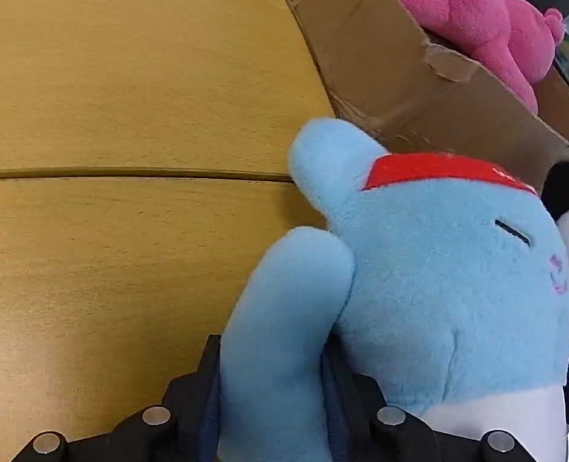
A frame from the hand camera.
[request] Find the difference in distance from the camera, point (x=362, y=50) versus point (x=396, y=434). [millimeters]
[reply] 120
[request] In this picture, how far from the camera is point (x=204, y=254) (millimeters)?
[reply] 149
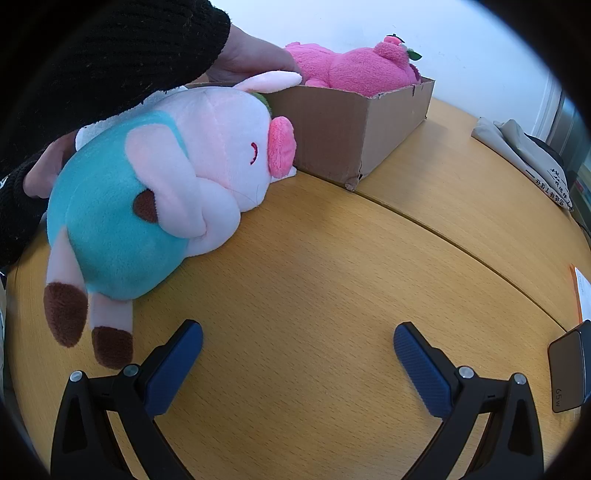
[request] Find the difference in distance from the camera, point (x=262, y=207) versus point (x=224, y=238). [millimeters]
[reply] 38
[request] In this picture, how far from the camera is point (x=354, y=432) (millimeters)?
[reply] 82
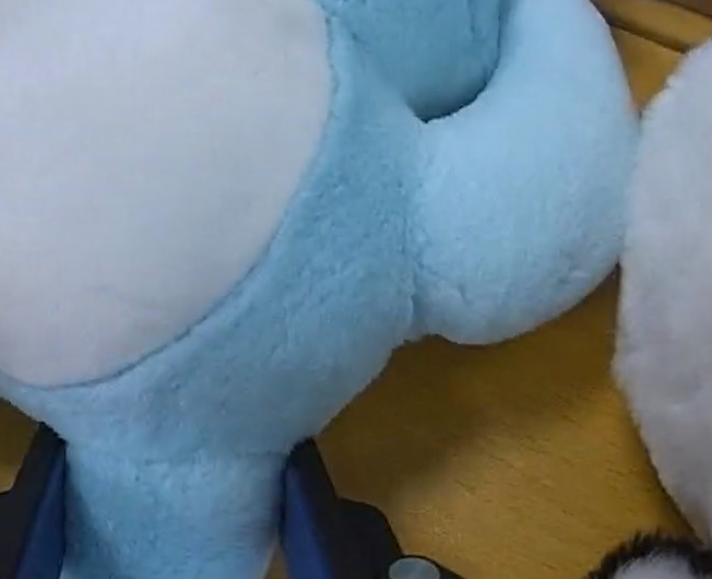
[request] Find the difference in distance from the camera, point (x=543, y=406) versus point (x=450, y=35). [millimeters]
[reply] 39
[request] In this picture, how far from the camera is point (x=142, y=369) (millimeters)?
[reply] 92
